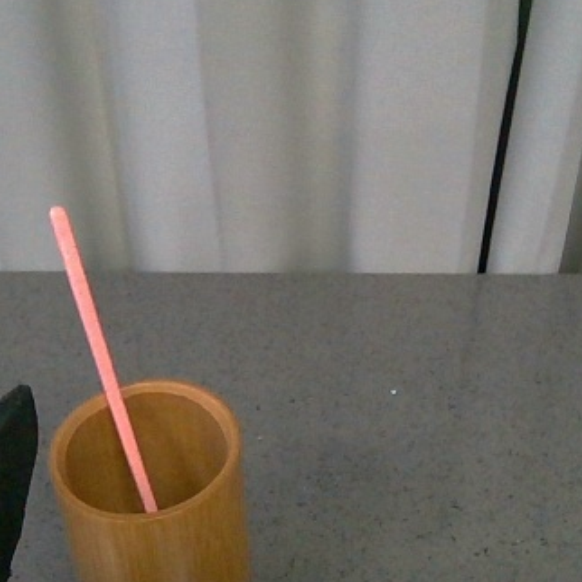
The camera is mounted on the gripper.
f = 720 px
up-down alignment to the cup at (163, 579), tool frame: Down 17.4 cm.
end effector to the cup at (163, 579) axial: 9.5 cm.
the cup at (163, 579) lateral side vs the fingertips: Left.
